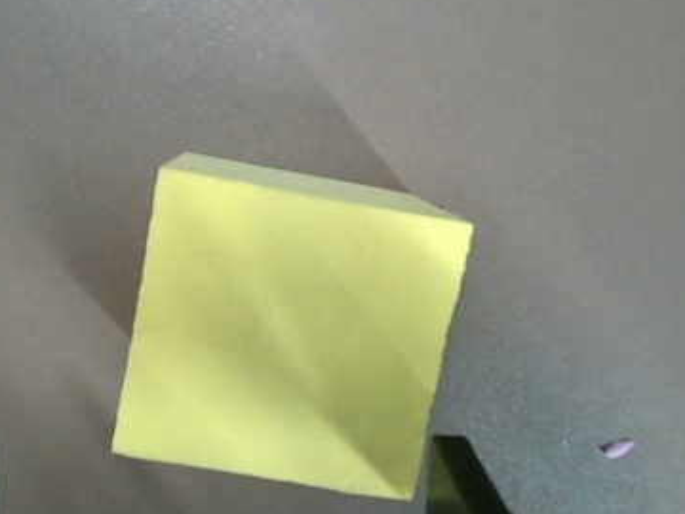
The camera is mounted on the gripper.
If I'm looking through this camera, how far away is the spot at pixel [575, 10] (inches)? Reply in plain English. The distance between the lens and the spot at pixel [575, 10] is 8.0 inches.
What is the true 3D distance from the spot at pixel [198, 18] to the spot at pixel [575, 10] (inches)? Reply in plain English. The 3D distance between the spot at pixel [198, 18] and the spot at pixel [575, 10] comes to 4.0 inches.
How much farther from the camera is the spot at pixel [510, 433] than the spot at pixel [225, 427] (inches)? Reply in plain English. The depth of the spot at pixel [510, 433] exceeds that of the spot at pixel [225, 427] by 2.9 inches.
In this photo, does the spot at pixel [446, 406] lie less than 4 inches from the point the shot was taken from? Nope
